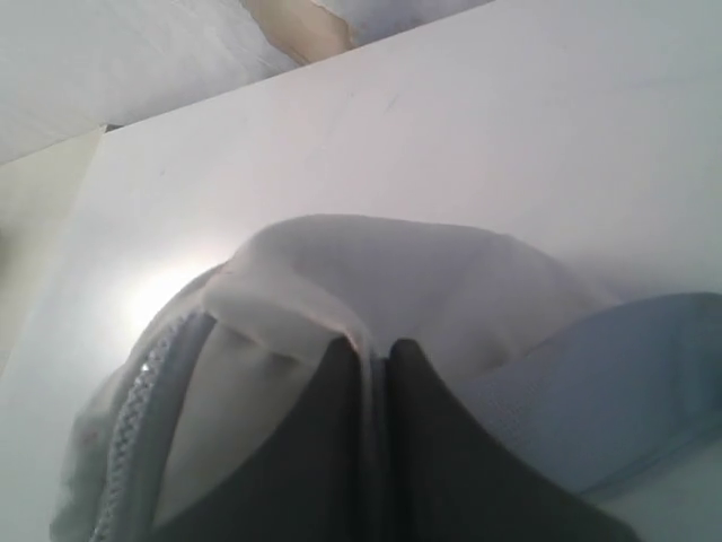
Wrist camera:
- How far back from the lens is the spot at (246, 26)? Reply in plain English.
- The spot at (246, 26) sits about 0.579 m away.
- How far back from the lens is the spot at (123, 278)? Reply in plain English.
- The spot at (123, 278) sits about 0.679 m away.
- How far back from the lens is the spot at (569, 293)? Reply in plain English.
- The spot at (569, 293) sits about 0.249 m away.
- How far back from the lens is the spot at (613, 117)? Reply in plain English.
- The spot at (613, 117) sits about 0.279 m away.
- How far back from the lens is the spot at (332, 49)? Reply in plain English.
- The spot at (332, 49) sits about 0.539 m away.
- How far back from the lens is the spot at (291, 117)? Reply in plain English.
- The spot at (291, 117) sits about 0.527 m away.
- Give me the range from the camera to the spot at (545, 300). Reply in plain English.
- Roughly 0.247 m.
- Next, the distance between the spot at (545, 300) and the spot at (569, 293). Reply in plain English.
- Straight line: 0.012 m.
